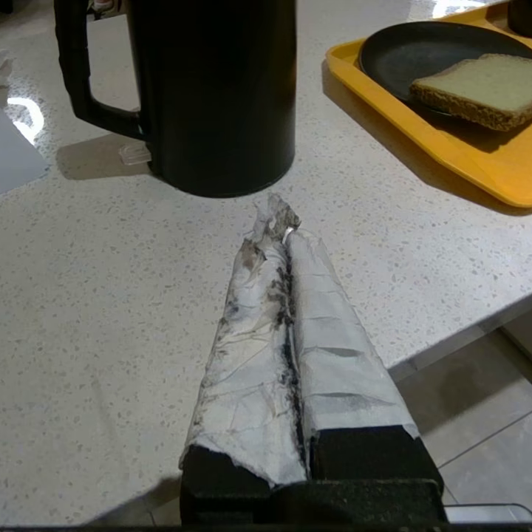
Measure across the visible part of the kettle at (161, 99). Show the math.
Physical size ≈ 17.8 cm
Endpoints: (69, 99), (295, 99)
Size in pixels = 295 - 69 = 226 px
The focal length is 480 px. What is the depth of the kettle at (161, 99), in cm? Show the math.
Distance = focal length * physical size / size in pixels = 480 * 17.8 / 226 = 37.8 cm
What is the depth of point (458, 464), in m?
1.11
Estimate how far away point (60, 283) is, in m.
0.37
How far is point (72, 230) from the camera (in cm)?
40.6
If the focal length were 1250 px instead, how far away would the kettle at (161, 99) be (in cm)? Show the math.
Distance = focal length * physical size / size in pixels = 1250 * 17.8 / 226 = 98.5 cm
